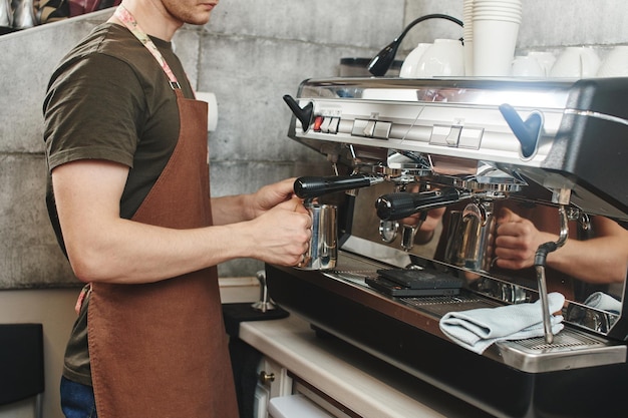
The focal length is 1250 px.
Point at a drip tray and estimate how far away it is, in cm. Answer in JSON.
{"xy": [503, 352], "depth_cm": 178.1}
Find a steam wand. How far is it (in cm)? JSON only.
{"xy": [542, 276], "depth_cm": 179.5}
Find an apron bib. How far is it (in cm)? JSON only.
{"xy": [166, 314], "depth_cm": 211.2}
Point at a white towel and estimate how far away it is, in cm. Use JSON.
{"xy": [500, 323], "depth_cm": 181.8}
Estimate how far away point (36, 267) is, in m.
2.69
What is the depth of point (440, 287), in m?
2.07
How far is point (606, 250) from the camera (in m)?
1.87
